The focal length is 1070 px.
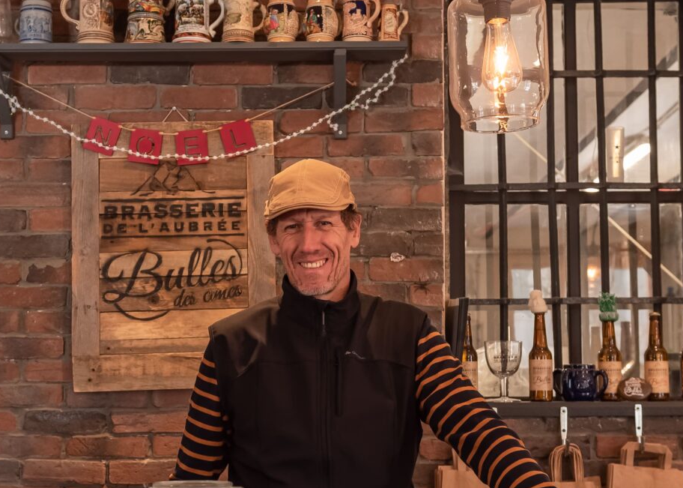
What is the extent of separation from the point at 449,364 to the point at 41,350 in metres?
1.58

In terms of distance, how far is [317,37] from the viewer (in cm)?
315

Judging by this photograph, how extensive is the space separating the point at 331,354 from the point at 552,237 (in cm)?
169

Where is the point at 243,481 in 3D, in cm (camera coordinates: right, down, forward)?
(-19, 45, 203)

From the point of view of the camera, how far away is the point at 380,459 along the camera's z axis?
6.47 feet

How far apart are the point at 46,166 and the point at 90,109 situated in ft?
0.71

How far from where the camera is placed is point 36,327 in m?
3.17

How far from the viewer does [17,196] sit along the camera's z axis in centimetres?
322

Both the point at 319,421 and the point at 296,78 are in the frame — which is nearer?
the point at 319,421

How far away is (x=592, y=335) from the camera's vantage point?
11.5ft

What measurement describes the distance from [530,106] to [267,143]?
1304 millimetres

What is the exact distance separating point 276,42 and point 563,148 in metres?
1.08

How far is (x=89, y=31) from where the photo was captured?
3147 millimetres

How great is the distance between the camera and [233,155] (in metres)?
3.20

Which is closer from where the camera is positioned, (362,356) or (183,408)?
(362,356)

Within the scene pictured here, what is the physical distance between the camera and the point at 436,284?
3.17 m

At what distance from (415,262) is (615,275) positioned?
78 cm

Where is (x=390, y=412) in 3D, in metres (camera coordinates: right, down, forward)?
(0.09, 0.32, 2.00)

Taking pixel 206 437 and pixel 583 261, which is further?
pixel 583 261

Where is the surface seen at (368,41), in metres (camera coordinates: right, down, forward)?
(0.08, -0.58, 3.13)

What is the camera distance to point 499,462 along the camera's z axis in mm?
1802
